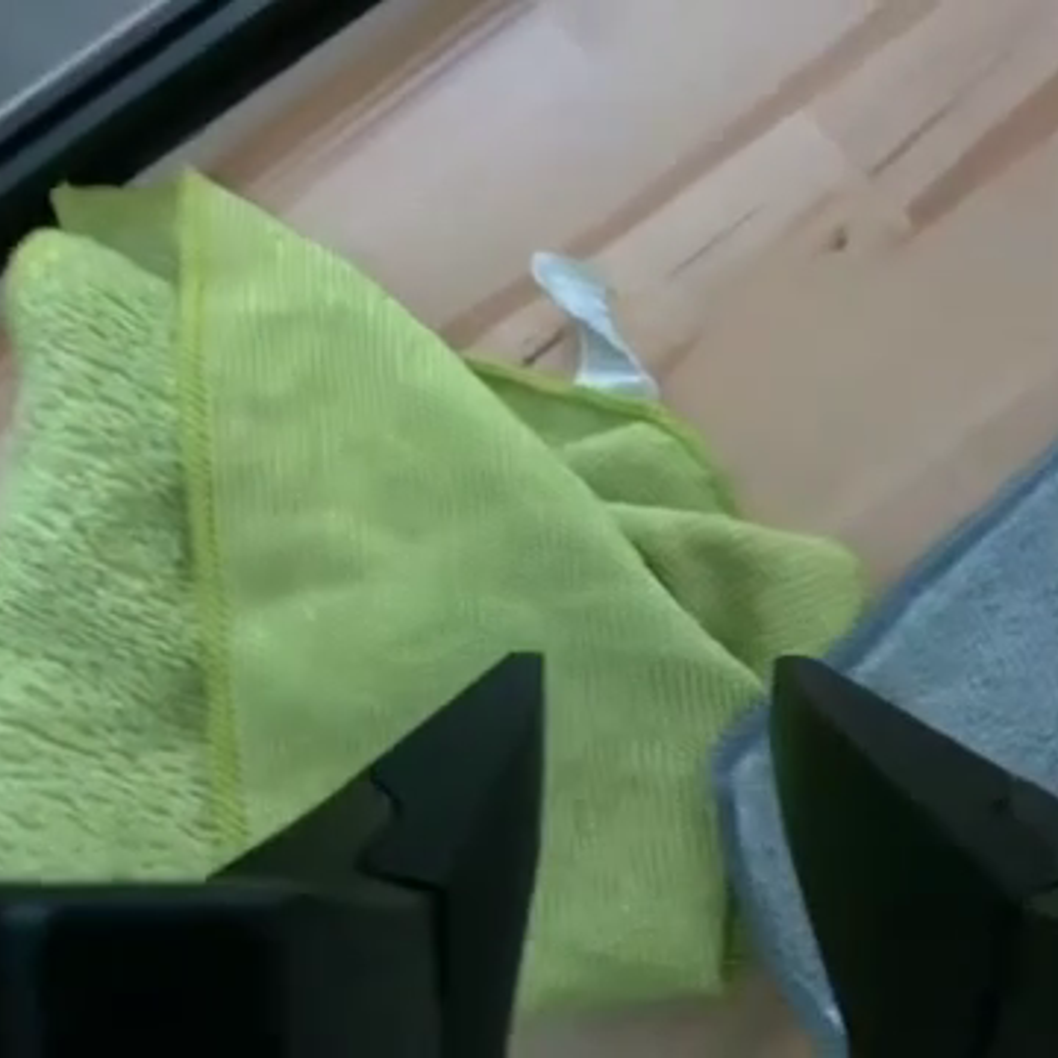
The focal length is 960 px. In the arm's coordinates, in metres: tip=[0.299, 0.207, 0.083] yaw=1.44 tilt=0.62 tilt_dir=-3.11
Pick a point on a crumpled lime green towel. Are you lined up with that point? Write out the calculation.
Crumpled lime green towel: pixel (292, 559)
Spot straight below the gripper: (689, 738)
Gap right in the picture: about -0.076 m
Gap up in the picture: about 0.034 m
Picture right, in the arm's axes = (cos(yaw), sin(yaw)) = (cos(1.44), sin(1.44)) = (0.130, 0.991)
Picture up, in the arm's axes = (-sin(yaw), cos(yaw)) = (-0.991, 0.130)
Move = gap right * picture right + gap up * picture up = -0.076 * (0.130, 0.991) + 0.034 * (-0.991, 0.130) = (-0.044, -0.071) m
Goal = tip + move = (0.299, 0.207) + (-0.044, -0.071) = (0.255, 0.136) m
Distance to move = sqrt((-0.044)^2 + (-0.071)^2) = 0.084 m
Lined up (within 0.02 m)? 0.084 >= 0.02, so no
